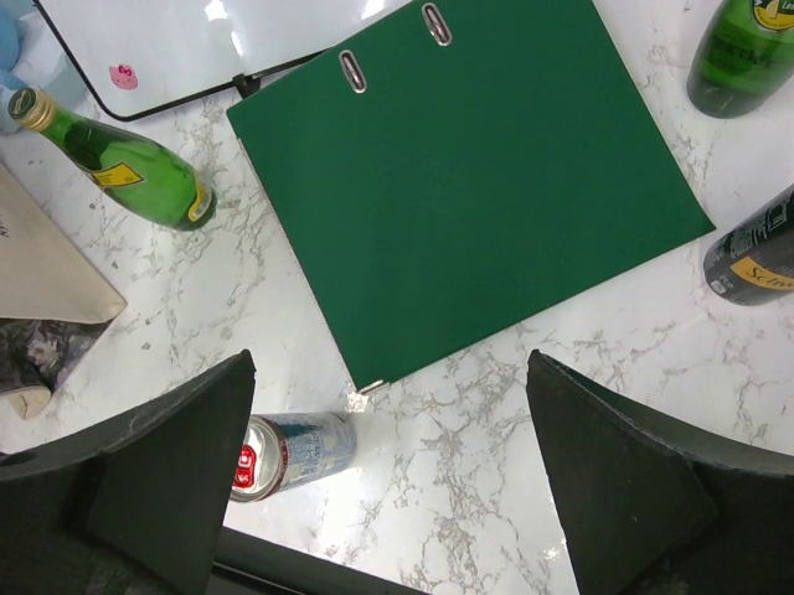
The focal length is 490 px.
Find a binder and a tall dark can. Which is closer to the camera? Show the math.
Binder: pixel (467, 166), depth ~ 40.1 cm
Tall dark can: pixel (748, 267), depth ~ 30.3 cm
Depths: 30.3 < 40.1
Answer: tall dark can
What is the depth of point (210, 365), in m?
0.47
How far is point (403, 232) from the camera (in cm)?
41.0
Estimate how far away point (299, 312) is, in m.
0.45
